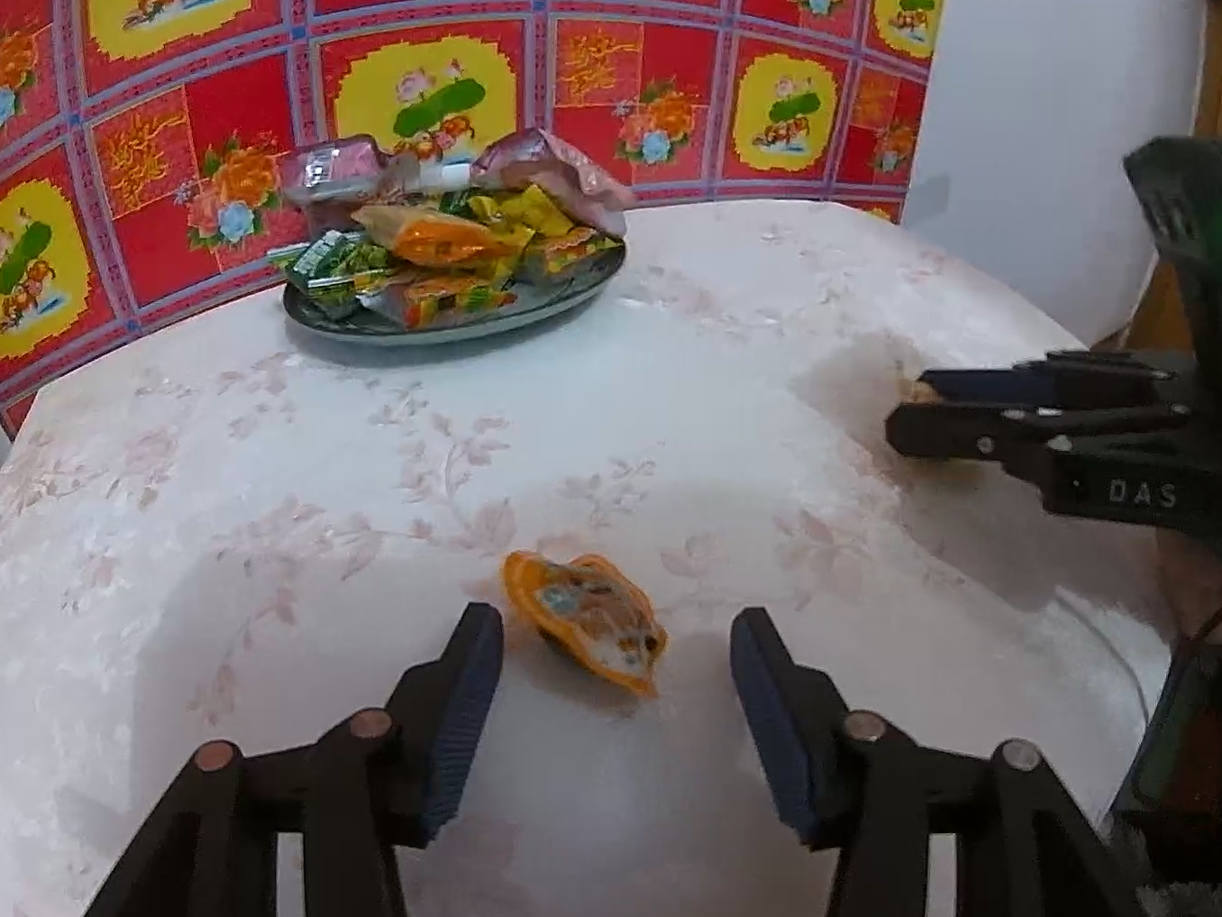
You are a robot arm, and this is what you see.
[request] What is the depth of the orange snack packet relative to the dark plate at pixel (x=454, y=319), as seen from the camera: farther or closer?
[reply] Closer
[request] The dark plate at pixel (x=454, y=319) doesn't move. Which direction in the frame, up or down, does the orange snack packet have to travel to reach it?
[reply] Up
